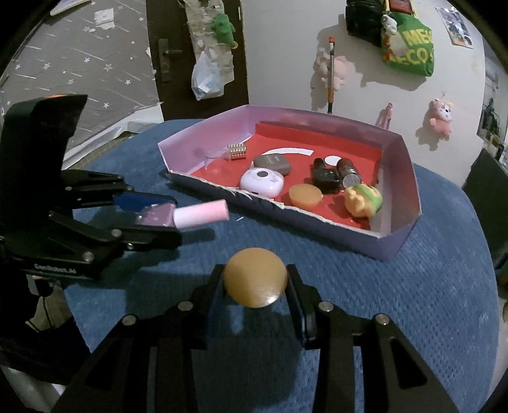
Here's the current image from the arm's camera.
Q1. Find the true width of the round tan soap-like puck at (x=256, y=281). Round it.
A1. roughly 4 cm

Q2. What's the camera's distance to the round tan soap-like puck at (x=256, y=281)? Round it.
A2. roughly 11 cm

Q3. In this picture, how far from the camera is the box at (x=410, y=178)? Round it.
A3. roughly 16 cm

